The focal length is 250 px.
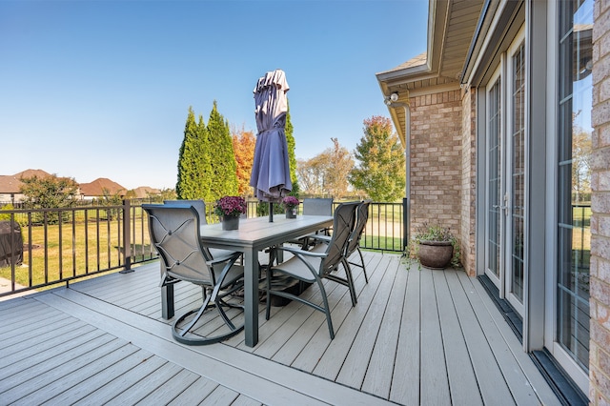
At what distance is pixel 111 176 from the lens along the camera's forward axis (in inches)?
750

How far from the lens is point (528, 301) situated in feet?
5.17

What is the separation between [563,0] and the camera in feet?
4.58

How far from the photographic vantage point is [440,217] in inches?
157

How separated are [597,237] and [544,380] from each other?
0.94 m

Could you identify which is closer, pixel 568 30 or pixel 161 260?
pixel 568 30

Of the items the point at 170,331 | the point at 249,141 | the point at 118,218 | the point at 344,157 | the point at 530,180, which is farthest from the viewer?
the point at 344,157

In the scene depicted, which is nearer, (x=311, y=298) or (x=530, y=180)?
(x=530, y=180)

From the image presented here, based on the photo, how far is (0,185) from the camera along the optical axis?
1911cm

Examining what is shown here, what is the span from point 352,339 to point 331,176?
52.2ft

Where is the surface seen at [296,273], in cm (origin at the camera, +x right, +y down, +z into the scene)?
(-7, 58, 210)

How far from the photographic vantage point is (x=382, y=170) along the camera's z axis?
1417cm

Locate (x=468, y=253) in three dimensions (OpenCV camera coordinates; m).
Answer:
(2.14, 0.66, 3.32)

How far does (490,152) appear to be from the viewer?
9.76 feet

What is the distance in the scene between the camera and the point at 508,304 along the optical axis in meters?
2.28

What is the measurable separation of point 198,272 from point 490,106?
3.55 meters

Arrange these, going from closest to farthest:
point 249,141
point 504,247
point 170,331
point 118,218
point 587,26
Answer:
point 587,26 → point 170,331 → point 504,247 → point 118,218 → point 249,141

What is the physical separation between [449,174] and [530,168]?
2.55m

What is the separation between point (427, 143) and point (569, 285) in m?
3.08

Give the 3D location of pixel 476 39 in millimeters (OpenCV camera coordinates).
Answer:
(1616, -1544, 2393)

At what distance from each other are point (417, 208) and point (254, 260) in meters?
3.16

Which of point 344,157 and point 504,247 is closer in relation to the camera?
point 504,247

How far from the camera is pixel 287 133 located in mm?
8617
